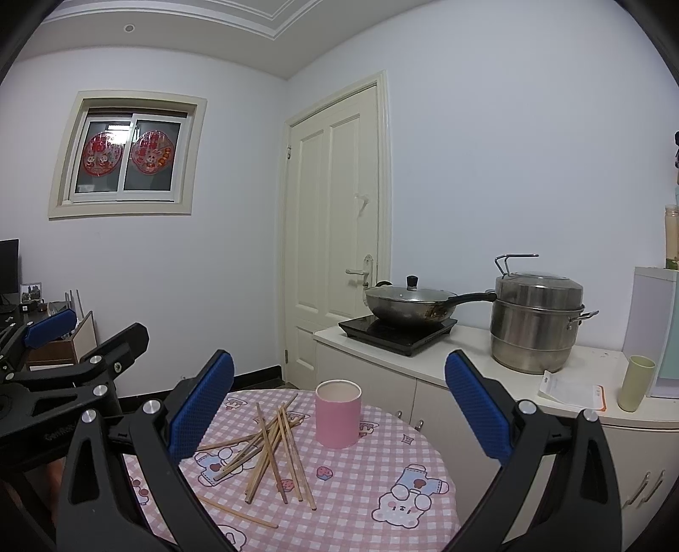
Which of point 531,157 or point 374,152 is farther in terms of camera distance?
point 374,152

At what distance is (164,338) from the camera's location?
1.40 metres

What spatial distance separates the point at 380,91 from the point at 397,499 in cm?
162.1

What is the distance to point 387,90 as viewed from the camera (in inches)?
45.13

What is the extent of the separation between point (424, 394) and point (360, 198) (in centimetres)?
104.7

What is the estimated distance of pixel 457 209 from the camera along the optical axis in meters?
0.97

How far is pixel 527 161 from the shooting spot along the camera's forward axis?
2.384 ft

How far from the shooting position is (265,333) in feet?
6.34

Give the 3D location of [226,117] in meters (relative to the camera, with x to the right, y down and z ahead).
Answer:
(-0.816, -1.164, 1.539)

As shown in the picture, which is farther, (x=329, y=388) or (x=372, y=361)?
(x=372, y=361)

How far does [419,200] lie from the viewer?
109.4 centimetres

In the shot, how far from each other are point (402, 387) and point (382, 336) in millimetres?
162

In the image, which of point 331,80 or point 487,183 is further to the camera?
point 331,80

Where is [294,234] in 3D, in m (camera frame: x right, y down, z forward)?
(-0.308, -0.299, 1.803)

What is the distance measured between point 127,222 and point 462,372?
1771 millimetres

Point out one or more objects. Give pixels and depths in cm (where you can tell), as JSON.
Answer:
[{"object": "pale green cup", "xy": [635, 382]}, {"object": "lidded wok", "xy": [403, 304], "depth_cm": 74.6}, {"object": "white counter", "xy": [475, 347], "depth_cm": 72.7}, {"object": "steel steamer pot", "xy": [537, 322], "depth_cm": 48.1}]

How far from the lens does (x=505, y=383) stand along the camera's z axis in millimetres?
480

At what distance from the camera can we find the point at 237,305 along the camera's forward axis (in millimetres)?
1764
